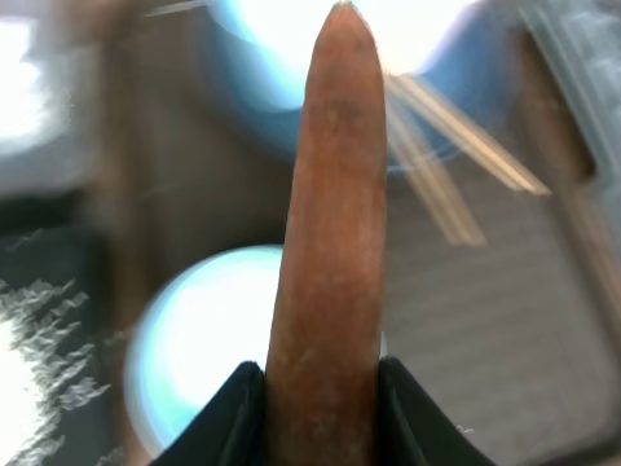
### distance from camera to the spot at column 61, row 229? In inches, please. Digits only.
10.6

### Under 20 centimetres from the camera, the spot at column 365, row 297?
Yes.

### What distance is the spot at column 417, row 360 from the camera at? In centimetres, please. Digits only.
26.7

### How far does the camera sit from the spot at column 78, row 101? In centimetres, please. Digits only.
29.7

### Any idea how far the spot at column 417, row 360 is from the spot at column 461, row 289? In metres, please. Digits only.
0.057

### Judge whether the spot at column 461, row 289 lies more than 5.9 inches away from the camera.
Yes.

